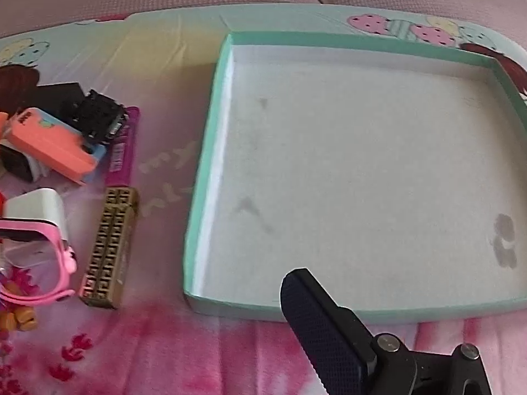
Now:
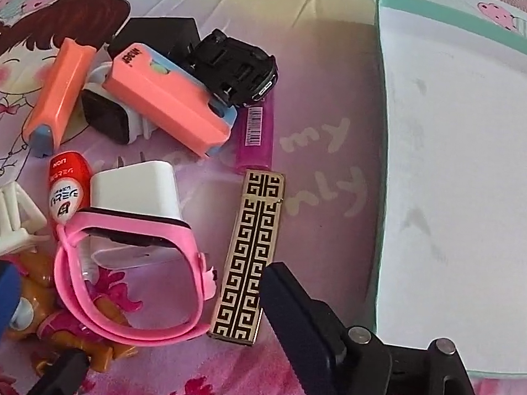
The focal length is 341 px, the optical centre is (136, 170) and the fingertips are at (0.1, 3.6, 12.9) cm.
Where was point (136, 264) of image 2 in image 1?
[36, 261]
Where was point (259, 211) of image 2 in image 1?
[114, 213]
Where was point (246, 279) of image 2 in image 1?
[104, 259]
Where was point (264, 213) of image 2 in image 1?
[117, 214]
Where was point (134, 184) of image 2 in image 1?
[30, 205]
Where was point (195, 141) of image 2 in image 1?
[71, 173]
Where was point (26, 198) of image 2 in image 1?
out of view
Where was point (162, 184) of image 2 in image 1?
[46, 203]
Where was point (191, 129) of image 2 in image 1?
[67, 165]
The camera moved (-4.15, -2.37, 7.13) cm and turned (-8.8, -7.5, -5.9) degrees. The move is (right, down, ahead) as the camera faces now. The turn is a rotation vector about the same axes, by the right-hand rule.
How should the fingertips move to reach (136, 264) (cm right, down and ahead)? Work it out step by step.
Same point in image 1: (36, 261)
Lens distortion: small
Without the rotation = (36, 261) rotated by (8.8, 7.5, 5.9) degrees = (79, 197)
Shift in y = 197 - 264 = -67 px
Pixels from centre = 197 - 170 = 27 px
Depth = (focal length * move down - pixels from centre * move ahead) / shift = (341 * (-2.37) - 27 * 7.13) / (-67) = (-808.17 - 192.51) / (-67) = -1000.68 / (-67) = 14.9 cm
Right of the camera = (x - centre x) * depth / focal length = (136 - 136) * 14.9 / 341 = 0.0 cm
Down from the camera = (y - centre y) * depth / focal length = (264 - 170) * 14.9 / 341 = 4.1 cm
Offset = (right, down, depth) - fingertips = (0.0, 4.1, 14.9) - (0.1, 3.6, 12.9) = (-0.1, 0.5, 2.0) cm
Is that point where the fingertips would close? no
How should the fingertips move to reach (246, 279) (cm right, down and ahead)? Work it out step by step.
Same point in image 1: (104, 259)
Lens distortion: too large to triangulate
Depth by eye ≈ 12.8 cm
Right of the camera ≈ 4.4 cm
Down from the camera ≈ 4.4 cm
Offset = (right, down, depth) - fingertips = (4.4, 4.4, 12.8) - (0.1, 3.6, 12.9) = (4.3, 0.8, -0.1) cm
Is that point where the fingertips would close? maybe
